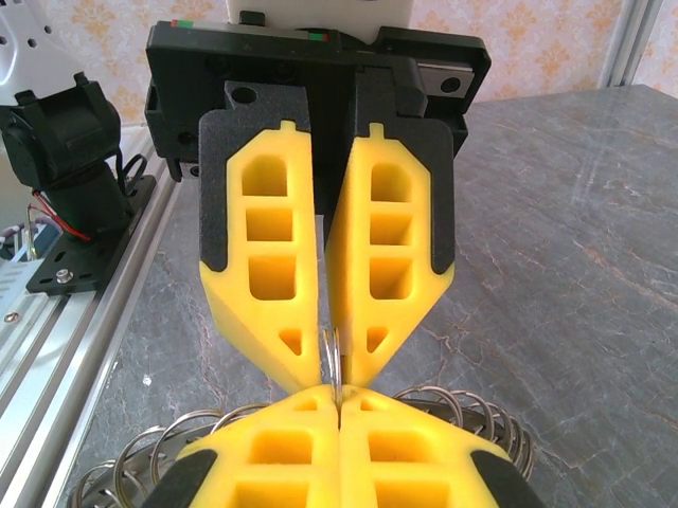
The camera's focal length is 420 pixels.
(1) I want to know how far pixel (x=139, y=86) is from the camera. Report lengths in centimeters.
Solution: 64.2
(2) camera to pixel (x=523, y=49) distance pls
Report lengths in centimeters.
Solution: 67.9
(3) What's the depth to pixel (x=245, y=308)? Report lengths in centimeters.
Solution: 9.0
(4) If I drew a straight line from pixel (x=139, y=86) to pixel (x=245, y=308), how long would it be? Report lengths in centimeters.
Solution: 68.2
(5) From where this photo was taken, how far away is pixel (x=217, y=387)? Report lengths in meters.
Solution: 0.278
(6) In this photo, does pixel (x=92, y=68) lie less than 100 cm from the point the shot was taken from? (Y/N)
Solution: Y
